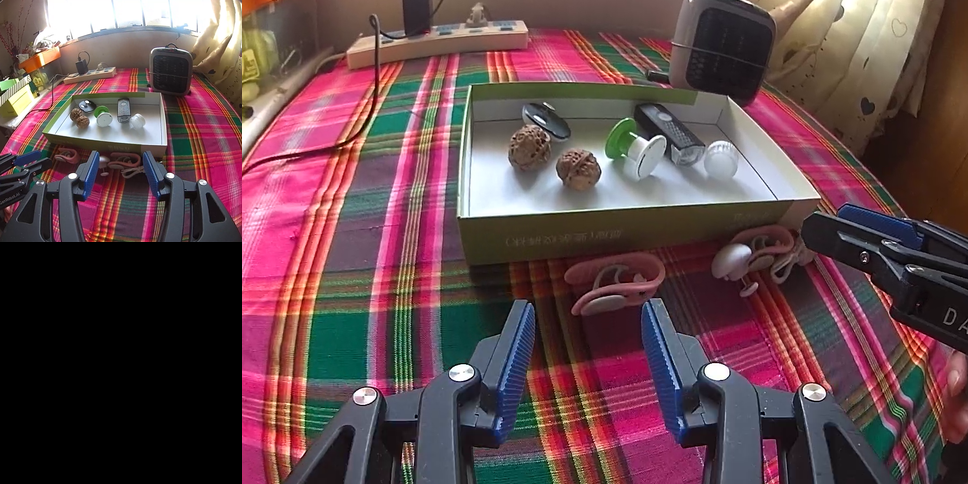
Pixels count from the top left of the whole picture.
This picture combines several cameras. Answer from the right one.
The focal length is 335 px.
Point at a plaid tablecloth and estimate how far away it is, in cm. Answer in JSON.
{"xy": [333, 299], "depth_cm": 13.6}
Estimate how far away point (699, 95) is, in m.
0.284
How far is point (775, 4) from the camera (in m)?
0.466
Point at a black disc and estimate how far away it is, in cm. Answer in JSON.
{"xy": [547, 121], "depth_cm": 23.4}
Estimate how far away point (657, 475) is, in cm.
10.8
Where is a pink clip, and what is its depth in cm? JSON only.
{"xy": [614, 283], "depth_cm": 15.6}
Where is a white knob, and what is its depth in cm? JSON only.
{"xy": [731, 261], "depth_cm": 16.7}
